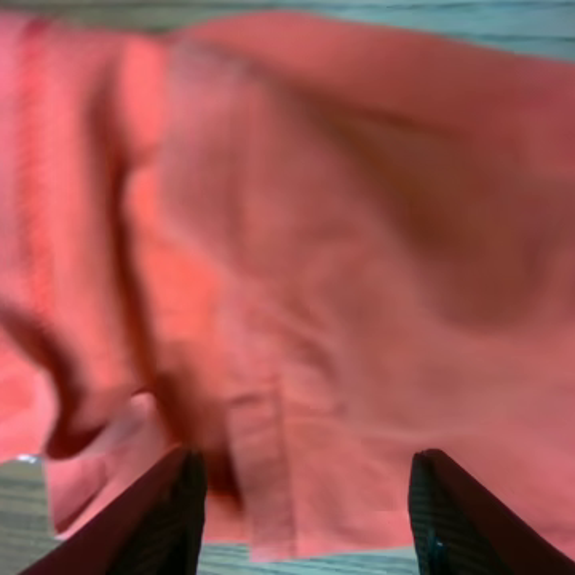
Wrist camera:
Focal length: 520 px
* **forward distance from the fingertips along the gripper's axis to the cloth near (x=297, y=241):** 8.9 cm
